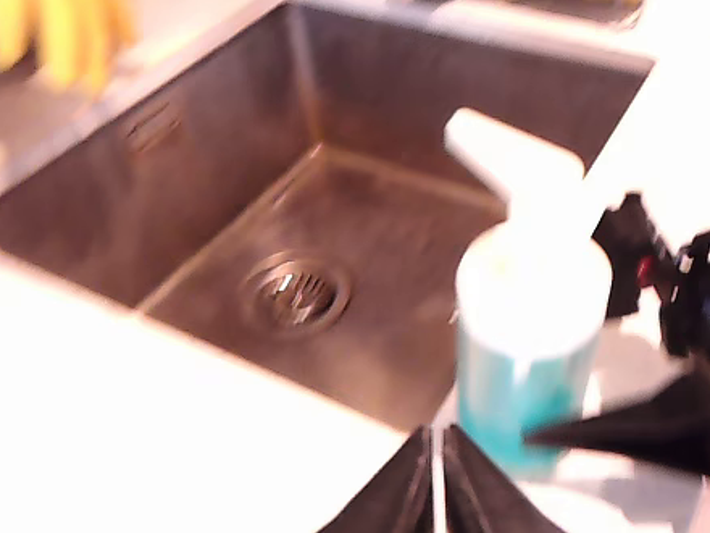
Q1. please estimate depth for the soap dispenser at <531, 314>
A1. 11 inches

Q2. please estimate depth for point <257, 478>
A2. 14 inches

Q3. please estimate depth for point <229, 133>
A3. 31 inches

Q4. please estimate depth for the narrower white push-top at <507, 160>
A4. 10 inches

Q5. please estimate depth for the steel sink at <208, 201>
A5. 31 inches

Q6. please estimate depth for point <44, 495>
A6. 14 inches

